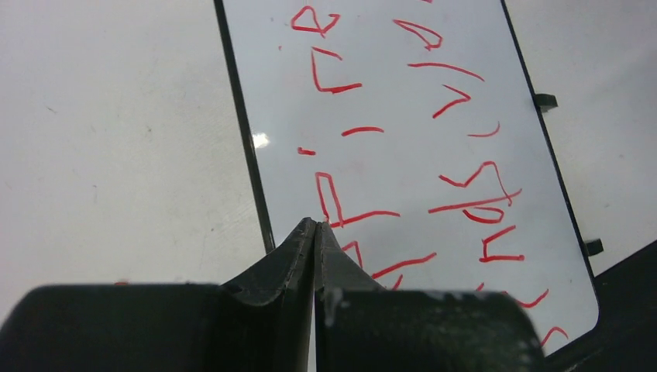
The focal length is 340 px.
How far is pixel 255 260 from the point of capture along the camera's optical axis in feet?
1.268

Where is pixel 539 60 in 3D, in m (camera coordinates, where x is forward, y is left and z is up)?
(0.375, -0.241, 0.146)

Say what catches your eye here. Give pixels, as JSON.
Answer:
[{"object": "lettering", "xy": [472, 205]}]

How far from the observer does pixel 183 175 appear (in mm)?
398

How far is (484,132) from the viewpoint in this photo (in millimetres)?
283

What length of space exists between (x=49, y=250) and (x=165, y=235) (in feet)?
0.488

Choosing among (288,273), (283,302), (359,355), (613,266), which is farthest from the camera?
(613,266)

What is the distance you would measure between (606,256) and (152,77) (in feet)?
1.839

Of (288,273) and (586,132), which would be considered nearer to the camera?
(288,273)

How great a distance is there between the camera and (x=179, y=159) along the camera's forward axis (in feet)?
1.313

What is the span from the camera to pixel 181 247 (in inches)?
15.48

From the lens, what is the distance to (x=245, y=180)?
393 mm

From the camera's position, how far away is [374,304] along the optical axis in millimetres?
34

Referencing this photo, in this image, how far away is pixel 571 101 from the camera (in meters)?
0.370

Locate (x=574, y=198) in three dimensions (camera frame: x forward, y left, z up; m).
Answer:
(0.364, -0.272, -0.009)

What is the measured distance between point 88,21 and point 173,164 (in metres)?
0.220

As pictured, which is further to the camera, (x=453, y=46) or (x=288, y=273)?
(x=453, y=46)

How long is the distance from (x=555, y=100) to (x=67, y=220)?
1.935ft
